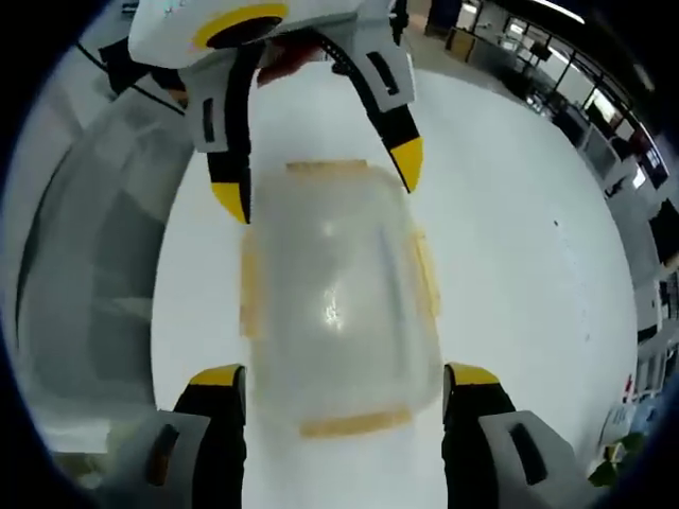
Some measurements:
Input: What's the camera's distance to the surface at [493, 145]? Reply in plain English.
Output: The camera is separated from the surface at [493, 145] by 30.8 centimetres.
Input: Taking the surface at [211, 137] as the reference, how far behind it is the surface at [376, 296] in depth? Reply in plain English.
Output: The extra depth of the surface at [376, 296] over the surface at [211, 137] is 10.0 centimetres.
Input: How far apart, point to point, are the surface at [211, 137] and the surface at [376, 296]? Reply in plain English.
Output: Between the surface at [211, 137] and the surface at [376, 296], the distance is 17.9 centimetres.
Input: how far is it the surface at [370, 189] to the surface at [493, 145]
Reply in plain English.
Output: Straight-line distance, the surface at [370, 189] to the surface at [493, 145]: 29.0 centimetres.
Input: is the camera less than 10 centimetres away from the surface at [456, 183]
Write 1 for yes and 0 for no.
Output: 0
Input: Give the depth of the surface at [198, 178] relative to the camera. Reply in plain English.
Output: Measured from the camera, the surface at [198, 178] is 24.2 centimetres away.
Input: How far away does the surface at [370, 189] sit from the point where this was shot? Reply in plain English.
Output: In camera coordinates, the surface at [370, 189] has a depth of 24.3 centimetres.
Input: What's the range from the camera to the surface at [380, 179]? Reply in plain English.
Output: In this image, the depth of the surface at [380, 179] is roughly 24.9 centimetres.
